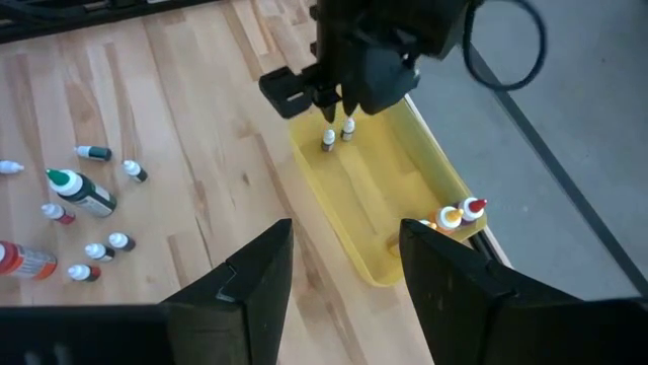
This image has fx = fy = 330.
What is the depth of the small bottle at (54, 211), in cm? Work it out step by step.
Actual size ~ 4.1 cm
Edge pixels: (42, 205), (72, 220)
Size in the image = sqrt((72 - 42)**2 + (220 - 205)**2) = 34 px
Distance = focal length * actual size / size in the image = 330 * 4.1 / 34 = 39.8 cm
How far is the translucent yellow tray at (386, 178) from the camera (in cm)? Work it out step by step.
Actual size ~ 20.1 cm
Edge pixels: (325, 212), (437, 144)
Size in the image = sqrt((437 - 325)**2 + (212 - 144)**2) = 131 px
Distance = focal length * actual size / size in the image = 330 * 20.1 / 131 = 50.6 cm
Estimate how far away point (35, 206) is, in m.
0.447
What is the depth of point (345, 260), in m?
0.467
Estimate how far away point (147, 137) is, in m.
0.504
